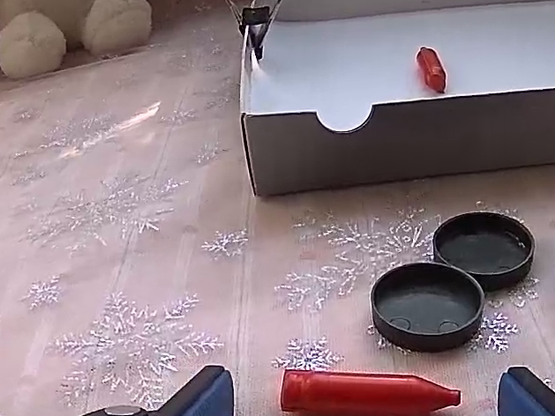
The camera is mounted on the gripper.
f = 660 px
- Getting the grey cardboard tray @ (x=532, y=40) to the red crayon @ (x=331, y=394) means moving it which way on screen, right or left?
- left
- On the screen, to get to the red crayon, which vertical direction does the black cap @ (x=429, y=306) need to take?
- down
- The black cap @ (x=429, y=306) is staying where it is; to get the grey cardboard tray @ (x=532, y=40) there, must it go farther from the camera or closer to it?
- closer
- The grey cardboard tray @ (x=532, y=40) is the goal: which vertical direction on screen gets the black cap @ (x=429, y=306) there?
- up
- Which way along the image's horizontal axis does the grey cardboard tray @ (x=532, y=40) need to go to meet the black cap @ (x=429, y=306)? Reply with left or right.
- left
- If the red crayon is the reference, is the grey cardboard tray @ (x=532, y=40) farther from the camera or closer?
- farther
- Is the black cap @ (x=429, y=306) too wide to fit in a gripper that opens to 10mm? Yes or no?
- yes
